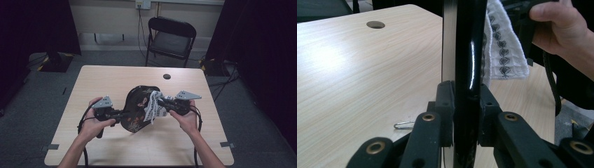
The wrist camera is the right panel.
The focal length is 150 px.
### I want the one farther from the camera, the surface at [404, 21] or the plate at [465, 53].
the surface at [404, 21]

### Let me know the depth of the paper clip at [403, 124].
238 millimetres

### What's the depth to the surface at [494, 61]?
177 millimetres

### Let me check the distance from the paper clip at [403, 124] to the plate at [465, 53].
198 millimetres

### Looking at this photo, what's the depth of the surface at [510, 101]?
331 millimetres

### what is distance of the surface at [524, 9] to the camera
187 millimetres

### Estimate how far from the lens the surface at [481, 70] is.
75 millimetres

### Tell me the distance from the camera to the surface at [297, 112].
213 millimetres

